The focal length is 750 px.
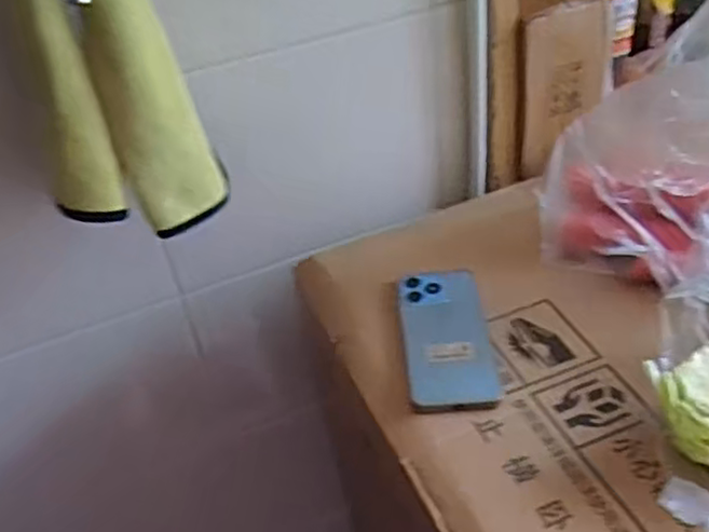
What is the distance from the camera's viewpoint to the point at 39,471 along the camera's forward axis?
1.342 metres

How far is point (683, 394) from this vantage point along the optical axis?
53.7 centimetres

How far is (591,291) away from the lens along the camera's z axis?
70.6 cm

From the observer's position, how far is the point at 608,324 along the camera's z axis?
67.4 cm

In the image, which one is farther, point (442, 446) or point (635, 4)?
point (635, 4)

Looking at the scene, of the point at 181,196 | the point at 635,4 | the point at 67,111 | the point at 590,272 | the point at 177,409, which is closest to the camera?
the point at 67,111

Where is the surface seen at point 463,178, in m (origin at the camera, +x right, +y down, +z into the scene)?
(0.130, -0.104, 0.890)

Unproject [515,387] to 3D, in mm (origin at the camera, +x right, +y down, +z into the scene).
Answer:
(136, 103, 633)

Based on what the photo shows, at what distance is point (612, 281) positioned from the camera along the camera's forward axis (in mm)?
708

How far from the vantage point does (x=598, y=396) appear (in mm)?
622

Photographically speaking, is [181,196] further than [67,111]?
Yes

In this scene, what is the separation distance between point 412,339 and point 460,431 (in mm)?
99

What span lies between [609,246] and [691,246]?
0.072 m

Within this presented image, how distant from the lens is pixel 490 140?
86.3cm

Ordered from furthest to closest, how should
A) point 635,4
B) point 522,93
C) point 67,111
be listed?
1. point 635,4
2. point 522,93
3. point 67,111

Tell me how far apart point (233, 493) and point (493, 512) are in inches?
47.13

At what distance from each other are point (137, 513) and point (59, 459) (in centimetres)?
22.4

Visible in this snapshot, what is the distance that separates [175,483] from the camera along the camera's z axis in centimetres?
158.0

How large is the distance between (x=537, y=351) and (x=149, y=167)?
0.364 m

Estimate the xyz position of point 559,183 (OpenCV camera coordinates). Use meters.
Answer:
(0.197, -0.079, 0.716)

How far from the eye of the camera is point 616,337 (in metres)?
0.662

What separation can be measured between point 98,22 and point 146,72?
50 millimetres
